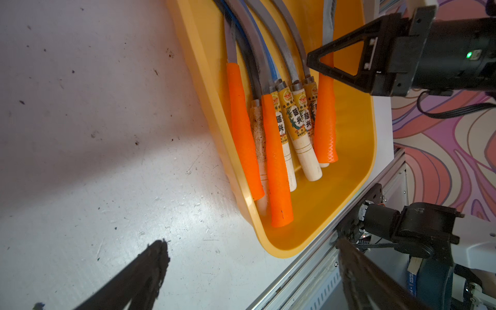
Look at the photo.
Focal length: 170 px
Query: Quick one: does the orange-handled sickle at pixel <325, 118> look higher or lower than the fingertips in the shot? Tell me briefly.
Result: The orange-handled sickle at pixel <325, 118> is higher in the shot.
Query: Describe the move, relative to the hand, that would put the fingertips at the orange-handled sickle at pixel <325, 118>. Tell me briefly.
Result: Roughly 0.106 meters right, 0.020 meters up and 0.169 meters forward.
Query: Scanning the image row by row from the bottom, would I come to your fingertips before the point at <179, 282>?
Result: No.
